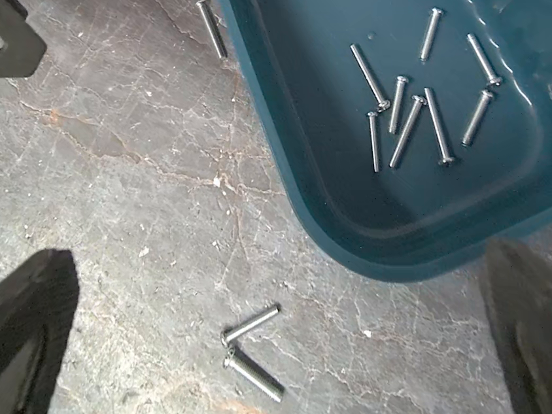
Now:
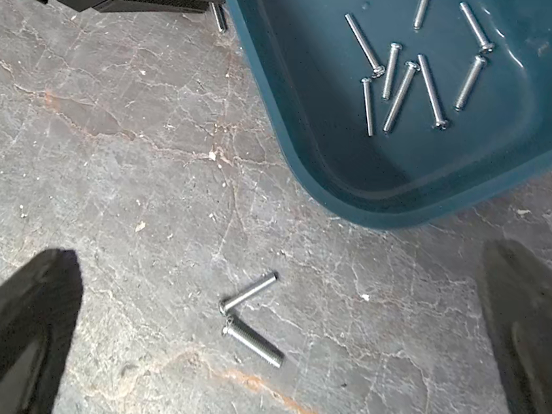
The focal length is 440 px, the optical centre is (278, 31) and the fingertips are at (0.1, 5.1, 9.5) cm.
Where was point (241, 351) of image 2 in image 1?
[242, 383]
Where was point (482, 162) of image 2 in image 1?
[489, 202]
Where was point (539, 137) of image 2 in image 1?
[548, 179]
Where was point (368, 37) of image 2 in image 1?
[373, 69]
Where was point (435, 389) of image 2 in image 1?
out of view
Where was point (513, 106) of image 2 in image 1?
[521, 144]
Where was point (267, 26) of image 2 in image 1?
[270, 53]
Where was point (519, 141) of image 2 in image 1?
[527, 182]
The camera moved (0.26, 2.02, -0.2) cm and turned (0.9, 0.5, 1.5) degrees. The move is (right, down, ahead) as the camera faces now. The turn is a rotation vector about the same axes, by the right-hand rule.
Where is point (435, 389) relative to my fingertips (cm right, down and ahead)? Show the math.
In image 1: out of view, so can't triangulate
Estimated depth: about 21.4 cm
Right of the camera: about 7.7 cm
Down from the camera: about 16.3 cm
From the fingertips = (right, down, depth) - fingertips = (7.7, 16.3, 21.4) - (0.1, 5.1, 9.5) = (7.6, 11.2, 11.9) cm
Between the fingers? no
